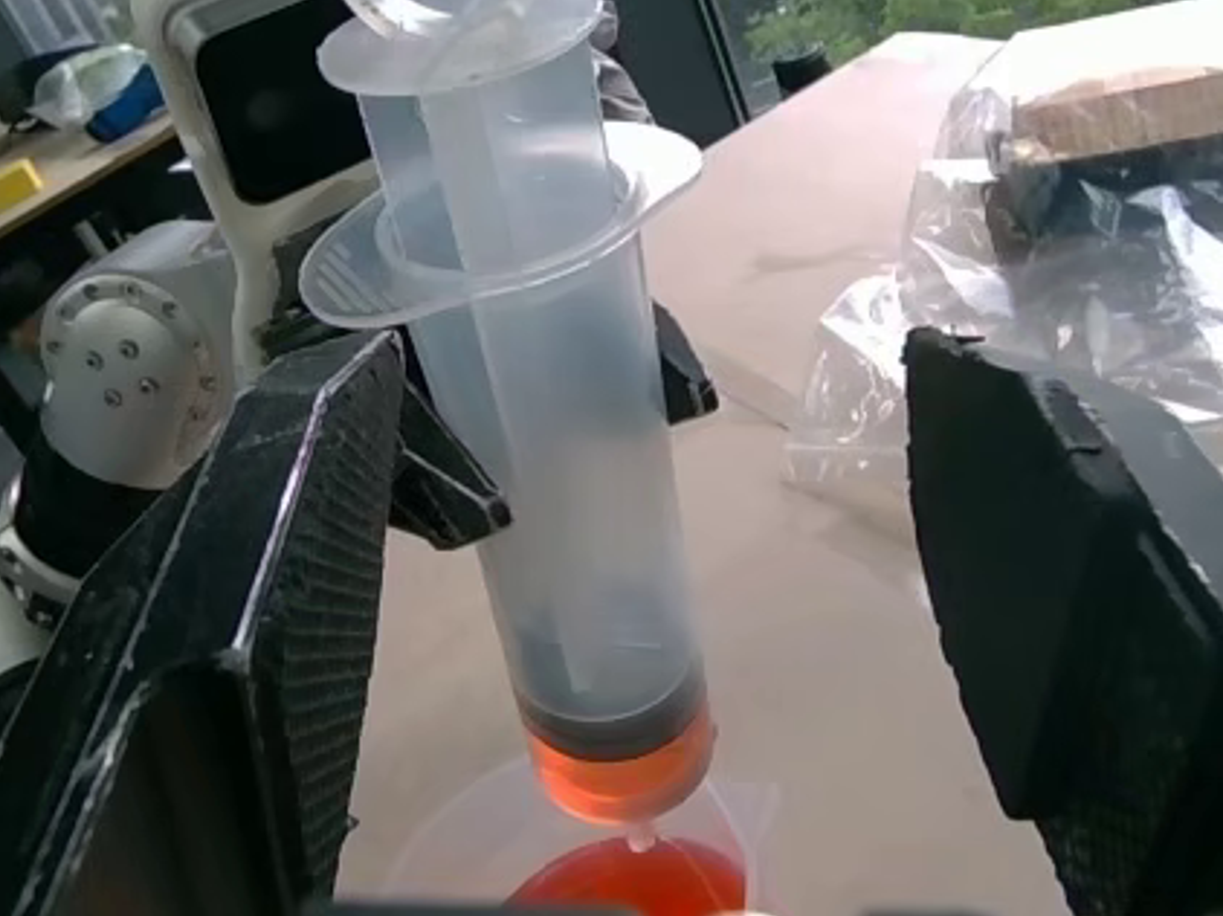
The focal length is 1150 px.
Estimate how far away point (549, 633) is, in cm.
19.3
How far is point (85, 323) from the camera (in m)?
0.319
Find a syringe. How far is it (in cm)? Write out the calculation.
Location: (497, 244)
Edges: (320, 314), (651, 305)
Span in the image = sqrt((651 - 320)^2 + (314 - 305)^2) = 331 px
Physical span ≈ 4.6 cm
Depth = focal length * physical span / span in the image = 1150 * 4.6 / 331 = 16.0 cm
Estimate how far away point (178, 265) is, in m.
0.311
